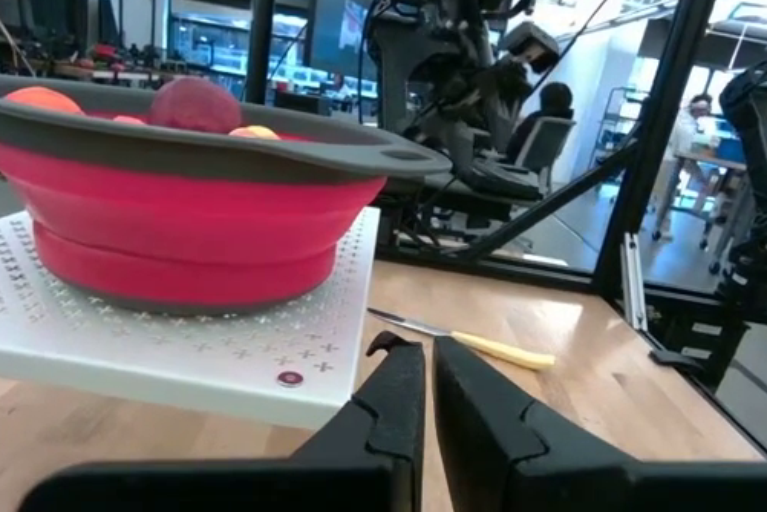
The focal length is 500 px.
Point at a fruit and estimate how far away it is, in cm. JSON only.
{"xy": [193, 106], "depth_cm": 23.6}
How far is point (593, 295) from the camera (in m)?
0.788
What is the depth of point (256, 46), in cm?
123.4
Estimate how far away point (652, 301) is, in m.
0.796
